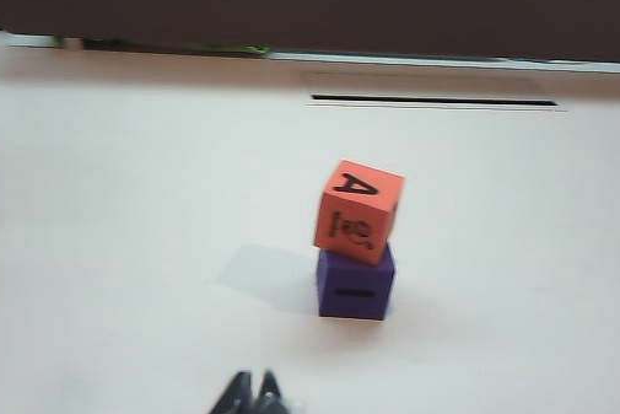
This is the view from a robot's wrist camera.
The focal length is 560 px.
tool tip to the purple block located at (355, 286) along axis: 25 cm
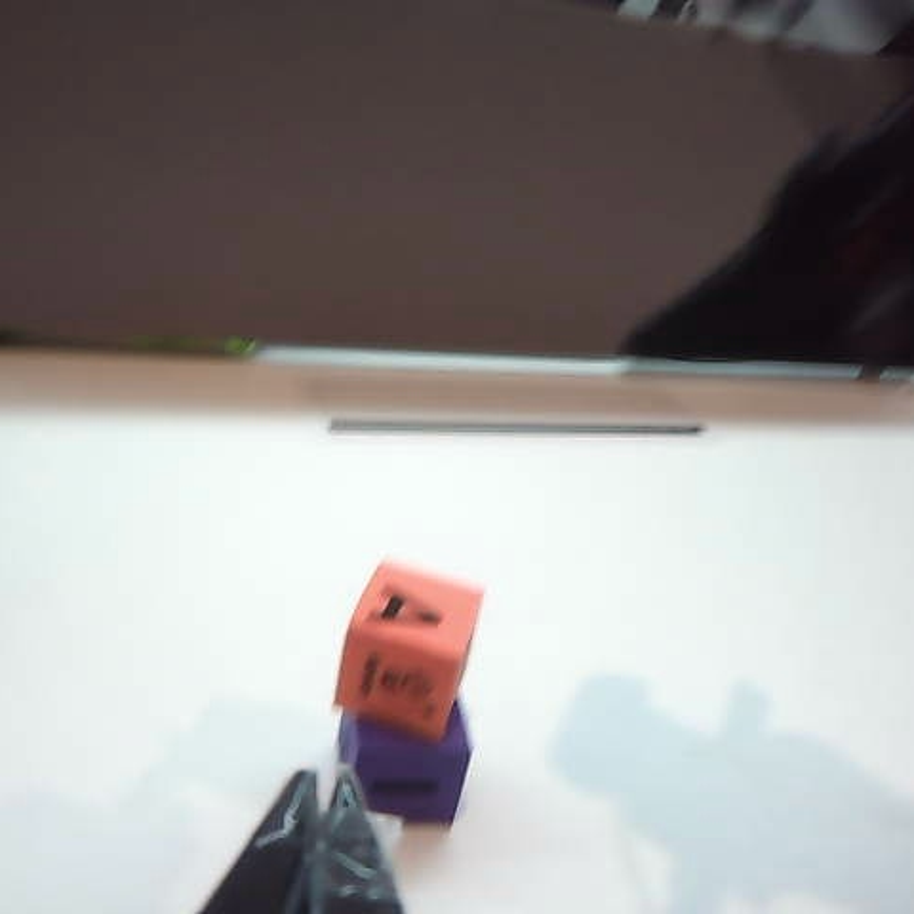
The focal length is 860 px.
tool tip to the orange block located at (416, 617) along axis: 22 cm
